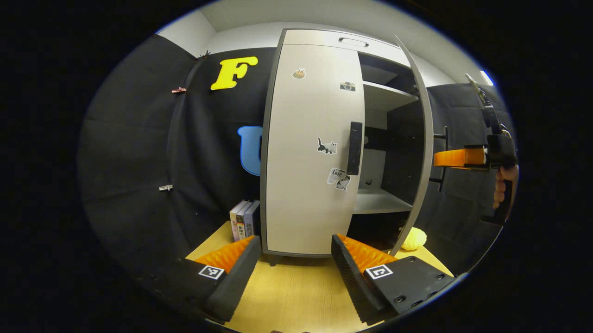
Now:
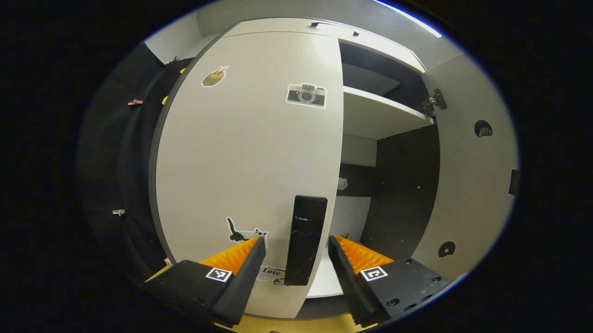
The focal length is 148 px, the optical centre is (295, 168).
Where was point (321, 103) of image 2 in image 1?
[354, 91]
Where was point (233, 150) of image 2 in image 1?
[320, 108]
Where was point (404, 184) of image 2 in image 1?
[405, 138]
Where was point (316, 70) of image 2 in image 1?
[347, 73]
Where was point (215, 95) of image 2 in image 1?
[302, 84]
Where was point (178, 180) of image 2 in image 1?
[289, 123]
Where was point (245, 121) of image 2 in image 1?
[324, 97]
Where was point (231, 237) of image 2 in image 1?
[319, 149]
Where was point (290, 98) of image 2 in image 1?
[341, 87]
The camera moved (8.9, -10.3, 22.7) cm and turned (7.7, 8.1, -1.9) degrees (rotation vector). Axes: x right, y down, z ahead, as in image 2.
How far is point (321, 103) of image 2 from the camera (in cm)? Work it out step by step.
Same point in image 1: (354, 91)
Lens distortion: too large to triangulate
Depth by eye ≈ 16.4 cm
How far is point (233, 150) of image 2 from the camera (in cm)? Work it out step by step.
Same point in image 1: (320, 108)
Lens distortion: too large to triangulate
Depth by eye ≈ 15.7 cm
